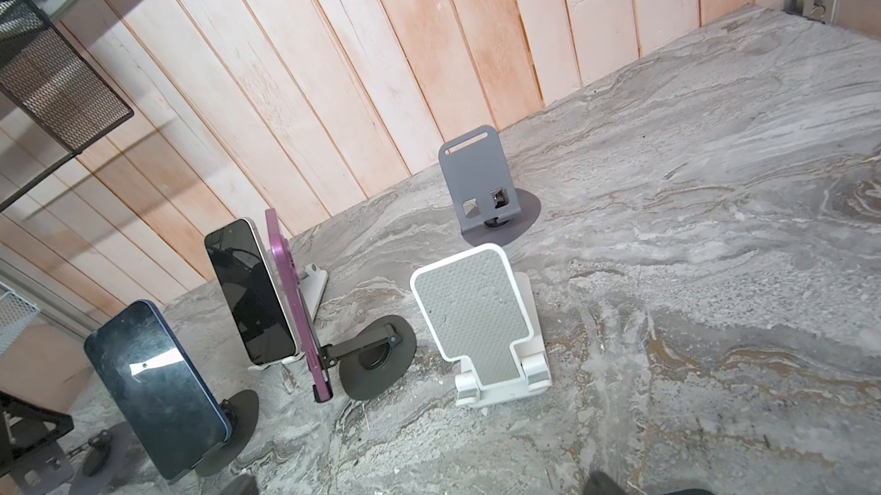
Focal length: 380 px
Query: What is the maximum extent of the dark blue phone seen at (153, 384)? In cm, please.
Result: It comes to about 14.7 cm.
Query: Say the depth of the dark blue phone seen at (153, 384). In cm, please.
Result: It's about 34.5 cm away.
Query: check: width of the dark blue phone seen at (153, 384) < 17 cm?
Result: yes
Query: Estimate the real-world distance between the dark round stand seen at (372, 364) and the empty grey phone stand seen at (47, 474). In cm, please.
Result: Best guess: 32.5 cm.
